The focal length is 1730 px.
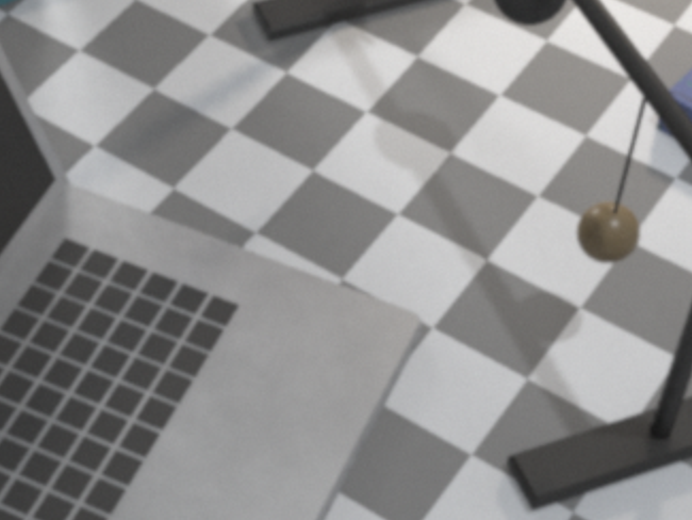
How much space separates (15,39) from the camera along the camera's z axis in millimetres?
1101

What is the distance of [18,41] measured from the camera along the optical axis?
110.0cm

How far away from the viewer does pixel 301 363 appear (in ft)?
3.07

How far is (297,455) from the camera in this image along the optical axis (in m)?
0.90

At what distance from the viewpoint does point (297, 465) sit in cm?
89.5

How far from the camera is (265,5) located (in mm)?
1115

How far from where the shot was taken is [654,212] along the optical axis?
1.03 m

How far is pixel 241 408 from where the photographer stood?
3.003 feet
